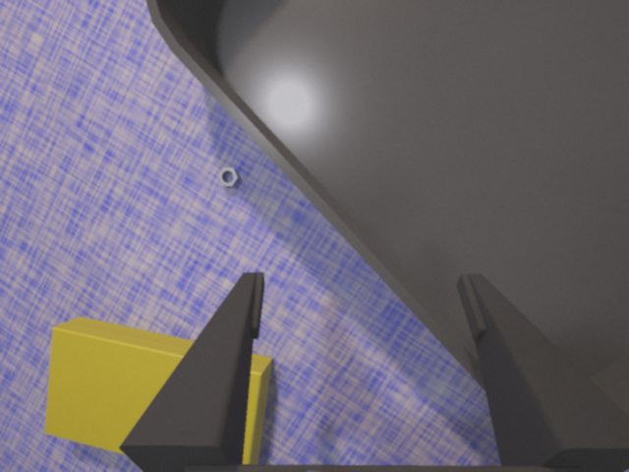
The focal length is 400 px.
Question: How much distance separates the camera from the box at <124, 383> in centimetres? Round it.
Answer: Looks like 22 centimeters.

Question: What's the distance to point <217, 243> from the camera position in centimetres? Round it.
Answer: About 22 centimeters.

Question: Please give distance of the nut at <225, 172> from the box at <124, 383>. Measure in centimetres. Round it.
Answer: Just about 13 centimeters.

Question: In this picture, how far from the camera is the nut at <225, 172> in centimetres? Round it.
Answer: 22 centimeters or so.

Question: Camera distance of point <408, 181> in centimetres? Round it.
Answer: It's about 20 centimeters away.

